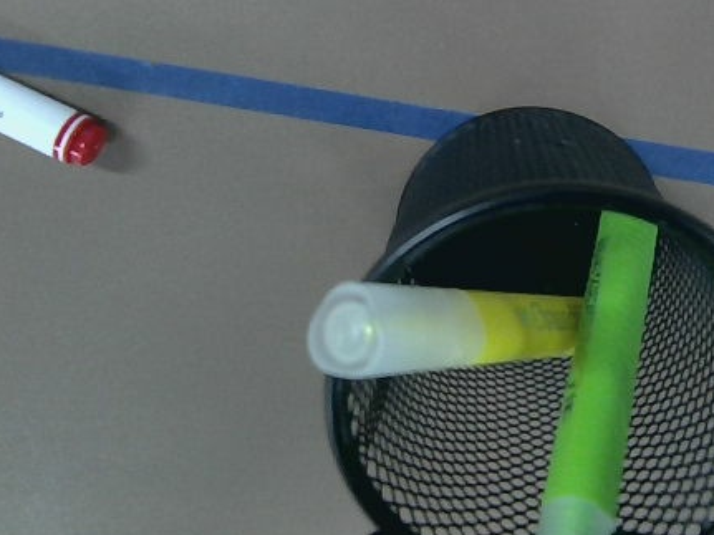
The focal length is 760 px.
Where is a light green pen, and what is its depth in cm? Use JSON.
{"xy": [583, 481], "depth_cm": 15.5}
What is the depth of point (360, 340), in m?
0.127
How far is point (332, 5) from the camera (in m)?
0.222
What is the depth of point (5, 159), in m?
0.239
